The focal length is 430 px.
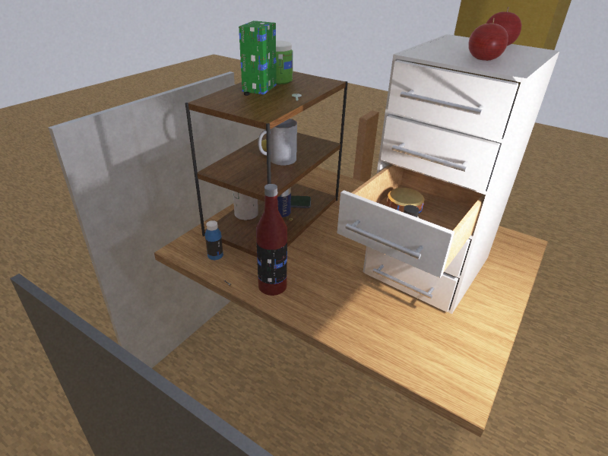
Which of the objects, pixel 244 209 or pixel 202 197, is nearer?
pixel 244 209

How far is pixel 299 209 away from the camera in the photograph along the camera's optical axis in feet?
4.707

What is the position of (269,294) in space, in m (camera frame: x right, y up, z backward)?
(-0.090, -0.173, -1.115)

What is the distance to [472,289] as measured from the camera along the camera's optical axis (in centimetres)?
115.6

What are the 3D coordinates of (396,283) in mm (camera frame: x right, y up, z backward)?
(244, -147, -1132)

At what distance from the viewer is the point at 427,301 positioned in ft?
3.591

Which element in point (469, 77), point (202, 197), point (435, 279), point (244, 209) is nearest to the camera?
point (469, 77)

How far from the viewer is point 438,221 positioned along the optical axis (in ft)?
3.250

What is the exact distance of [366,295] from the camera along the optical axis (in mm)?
1127

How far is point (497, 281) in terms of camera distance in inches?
46.74

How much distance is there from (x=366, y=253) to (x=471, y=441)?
1100mm

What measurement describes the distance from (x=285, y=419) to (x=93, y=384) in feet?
3.363

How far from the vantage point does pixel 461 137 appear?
0.854m

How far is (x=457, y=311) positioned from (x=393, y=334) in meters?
0.195

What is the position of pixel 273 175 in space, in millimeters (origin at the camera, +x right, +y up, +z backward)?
(-84, 149, -1206)

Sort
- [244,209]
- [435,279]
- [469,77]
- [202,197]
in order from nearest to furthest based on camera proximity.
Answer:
[469,77], [435,279], [244,209], [202,197]

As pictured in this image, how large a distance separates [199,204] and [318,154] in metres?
0.390

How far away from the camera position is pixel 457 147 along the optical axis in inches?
34.18

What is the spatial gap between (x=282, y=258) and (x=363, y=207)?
286 mm

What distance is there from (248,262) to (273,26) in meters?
0.643

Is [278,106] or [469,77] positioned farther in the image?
[278,106]

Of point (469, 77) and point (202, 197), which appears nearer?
point (469, 77)

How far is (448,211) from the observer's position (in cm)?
102.7
